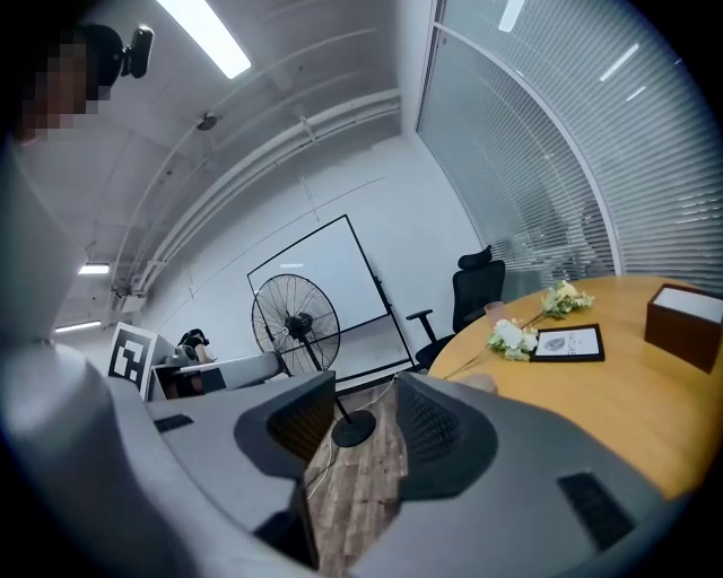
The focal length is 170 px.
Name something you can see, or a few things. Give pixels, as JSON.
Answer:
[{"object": "case", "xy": [475, 385]}]

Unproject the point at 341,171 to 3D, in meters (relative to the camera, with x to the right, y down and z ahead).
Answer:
(-0.256, -1.339, 1.699)

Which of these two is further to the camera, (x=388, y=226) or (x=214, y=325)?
(x=214, y=325)

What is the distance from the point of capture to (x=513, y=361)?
1.199 ft

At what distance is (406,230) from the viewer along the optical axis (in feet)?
5.230

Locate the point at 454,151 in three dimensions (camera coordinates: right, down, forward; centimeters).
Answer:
(70.8, -107.8, 103.2)

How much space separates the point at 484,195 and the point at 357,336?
1693mm

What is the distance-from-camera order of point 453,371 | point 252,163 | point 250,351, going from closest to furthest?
1. point 453,371
2. point 252,163
3. point 250,351

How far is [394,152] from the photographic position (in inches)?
62.80

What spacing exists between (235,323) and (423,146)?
3.018 metres

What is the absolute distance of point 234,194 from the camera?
5.107ft

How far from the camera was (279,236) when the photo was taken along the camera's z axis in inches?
71.21

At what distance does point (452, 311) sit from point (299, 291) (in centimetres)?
137.8

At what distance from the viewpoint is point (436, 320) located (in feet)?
5.213

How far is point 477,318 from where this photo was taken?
73.9 centimetres

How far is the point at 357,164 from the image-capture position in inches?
65.78

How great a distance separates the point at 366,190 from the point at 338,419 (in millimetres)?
2336

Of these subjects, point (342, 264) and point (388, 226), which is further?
point (388, 226)
